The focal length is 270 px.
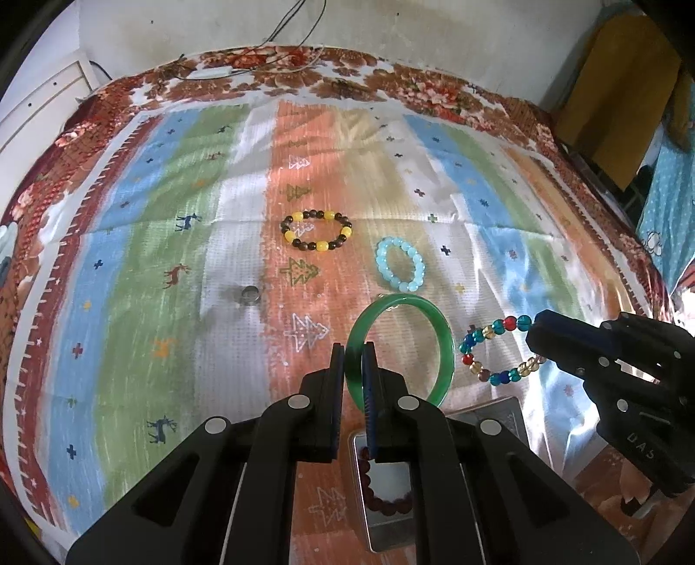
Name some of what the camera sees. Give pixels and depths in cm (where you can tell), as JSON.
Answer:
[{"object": "open metal tin", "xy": [387, 490], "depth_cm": 17.8}, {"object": "light blue bead bracelet", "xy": [399, 270]}, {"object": "yellow-and-brown bead bracelet", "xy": [316, 230]}, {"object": "green bangle", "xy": [439, 330]}, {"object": "striped cloth", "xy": [130, 261], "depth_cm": 23.8}, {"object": "small silver ring", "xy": [249, 294]}]

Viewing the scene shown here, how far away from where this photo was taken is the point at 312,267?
290 millimetres

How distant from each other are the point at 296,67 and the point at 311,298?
777 millimetres

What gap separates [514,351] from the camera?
275 millimetres

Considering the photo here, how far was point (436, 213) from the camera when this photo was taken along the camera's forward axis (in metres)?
0.38

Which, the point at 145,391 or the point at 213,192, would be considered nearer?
the point at 145,391

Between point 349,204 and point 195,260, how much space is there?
0.21 meters

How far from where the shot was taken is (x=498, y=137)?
0.70 metres

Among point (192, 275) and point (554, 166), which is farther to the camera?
point (554, 166)

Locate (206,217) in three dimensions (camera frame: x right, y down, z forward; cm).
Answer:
(-18.4, -8.8, 29.3)

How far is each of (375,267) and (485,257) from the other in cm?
17.6

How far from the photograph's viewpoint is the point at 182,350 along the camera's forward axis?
0.21 metres

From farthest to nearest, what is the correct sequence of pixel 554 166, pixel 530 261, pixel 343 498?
pixel 554 166 → pixel 530 261 → pixel 343 498

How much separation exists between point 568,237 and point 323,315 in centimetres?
60.8

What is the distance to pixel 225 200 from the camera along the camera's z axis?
31.3 cm

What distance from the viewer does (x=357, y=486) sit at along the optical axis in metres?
0.18

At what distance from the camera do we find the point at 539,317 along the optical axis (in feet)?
0.41

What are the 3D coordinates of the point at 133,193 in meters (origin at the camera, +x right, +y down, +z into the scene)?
(-0.337, -0.144, 0.289)
